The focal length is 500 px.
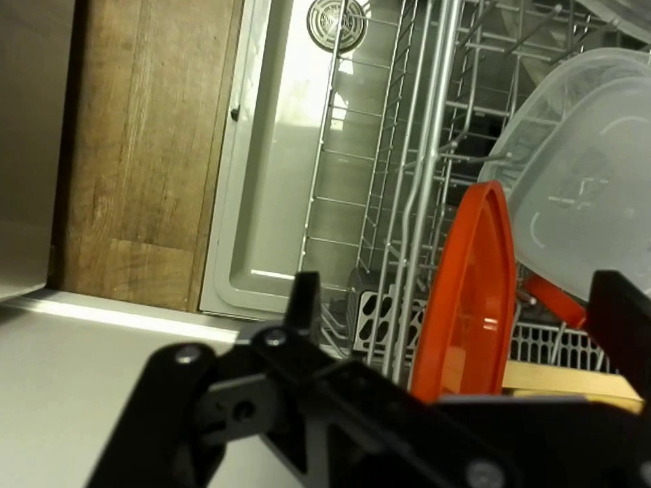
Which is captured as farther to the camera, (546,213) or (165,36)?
(165,36)

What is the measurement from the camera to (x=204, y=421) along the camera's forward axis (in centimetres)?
10.5

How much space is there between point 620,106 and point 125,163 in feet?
2.68

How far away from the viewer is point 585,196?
0.31 m

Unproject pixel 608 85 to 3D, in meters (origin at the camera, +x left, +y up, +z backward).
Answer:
(-0.166, 0.093, -0.279)

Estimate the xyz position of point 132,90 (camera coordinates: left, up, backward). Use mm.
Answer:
(332, 267, -894)

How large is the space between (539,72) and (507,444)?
36.6cm

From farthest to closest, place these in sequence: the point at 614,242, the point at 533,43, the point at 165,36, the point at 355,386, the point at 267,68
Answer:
the point at 165,36 → the point at 267,68 → the point at 533,43 → the point at 614,242 → the point at 355,386

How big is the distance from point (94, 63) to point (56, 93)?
12.7cm

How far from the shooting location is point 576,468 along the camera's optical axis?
7.7 centimetres

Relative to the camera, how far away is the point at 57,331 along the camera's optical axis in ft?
2.57

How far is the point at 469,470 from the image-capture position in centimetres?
6.8

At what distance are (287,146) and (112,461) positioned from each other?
2.227 ft

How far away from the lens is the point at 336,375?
9.4cm

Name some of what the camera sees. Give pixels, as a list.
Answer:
- lid (470, 291)

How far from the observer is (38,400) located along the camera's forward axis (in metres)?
0.58

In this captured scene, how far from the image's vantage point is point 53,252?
3.004ft

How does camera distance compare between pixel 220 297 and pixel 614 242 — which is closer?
pixel 614 242
